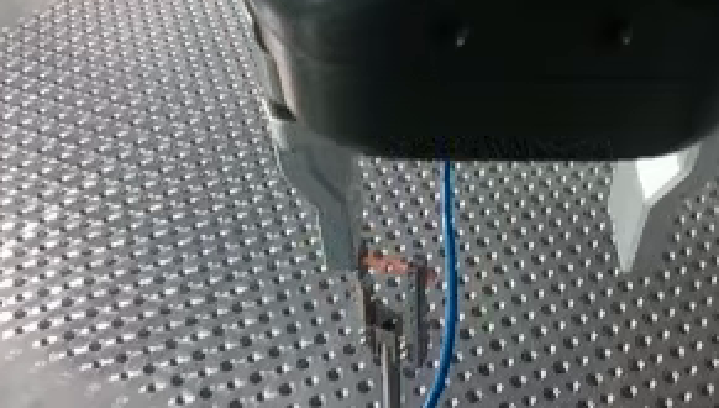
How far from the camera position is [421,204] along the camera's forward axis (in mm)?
550

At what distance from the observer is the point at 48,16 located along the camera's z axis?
0.78 m

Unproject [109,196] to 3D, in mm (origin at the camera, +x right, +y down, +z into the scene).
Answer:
(-182, -5, 573)

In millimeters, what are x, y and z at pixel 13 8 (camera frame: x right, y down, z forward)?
(-344, -195, 797)

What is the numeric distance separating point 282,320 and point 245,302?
2.9cm

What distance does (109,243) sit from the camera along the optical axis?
536mm

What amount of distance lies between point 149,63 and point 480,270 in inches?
15.18

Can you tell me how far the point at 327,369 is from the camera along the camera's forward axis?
445 millimetres

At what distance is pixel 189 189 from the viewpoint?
0.57 metres

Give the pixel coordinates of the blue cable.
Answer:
(450,268)

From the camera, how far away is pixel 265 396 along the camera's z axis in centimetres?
43.5

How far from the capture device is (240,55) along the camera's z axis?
716 mm

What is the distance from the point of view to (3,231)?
1.807 feet

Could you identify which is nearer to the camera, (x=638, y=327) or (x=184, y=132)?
(x=638, y=327)

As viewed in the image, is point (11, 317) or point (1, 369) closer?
point (1, 369)

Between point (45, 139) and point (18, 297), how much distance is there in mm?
170

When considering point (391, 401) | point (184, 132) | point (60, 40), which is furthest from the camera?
point (60, 40)

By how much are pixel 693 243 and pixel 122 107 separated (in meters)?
0.47
